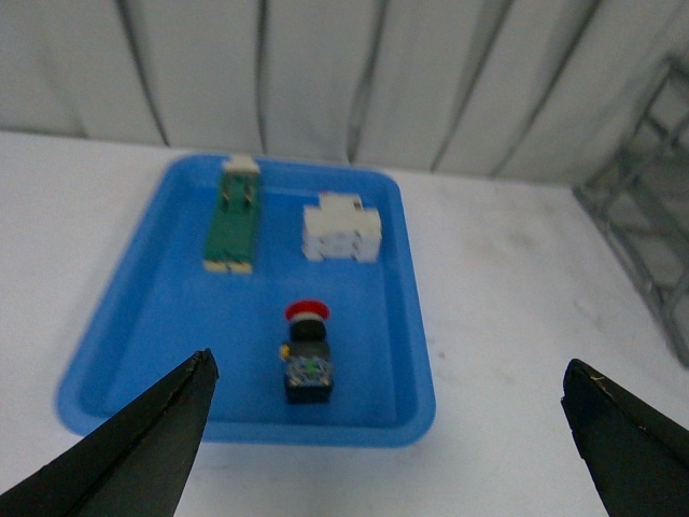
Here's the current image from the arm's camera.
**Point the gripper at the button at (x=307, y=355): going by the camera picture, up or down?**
down

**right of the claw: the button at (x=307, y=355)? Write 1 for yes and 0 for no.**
0

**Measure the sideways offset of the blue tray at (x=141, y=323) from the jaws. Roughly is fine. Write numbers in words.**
left eighteen centimetres

